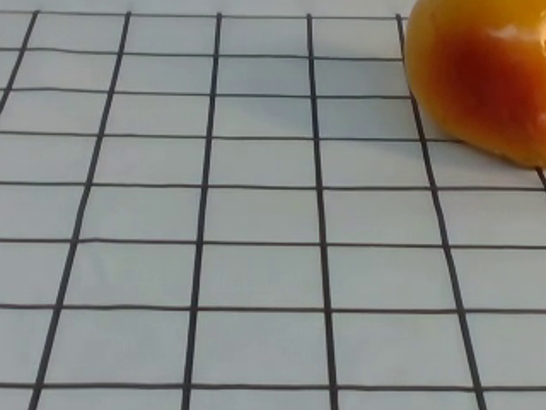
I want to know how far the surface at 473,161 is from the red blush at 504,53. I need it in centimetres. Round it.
Straight line: 6 cm.
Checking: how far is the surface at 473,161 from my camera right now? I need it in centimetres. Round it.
47 cm from the camera.
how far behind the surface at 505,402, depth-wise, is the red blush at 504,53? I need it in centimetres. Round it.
Around 8 cm deeper.
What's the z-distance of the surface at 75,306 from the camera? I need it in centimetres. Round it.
Roughly 38 cm from the viewpoint.
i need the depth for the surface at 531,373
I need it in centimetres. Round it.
I'd estimate 36 cm.
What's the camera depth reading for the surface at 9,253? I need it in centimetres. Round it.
Its depth is about 41 cm.
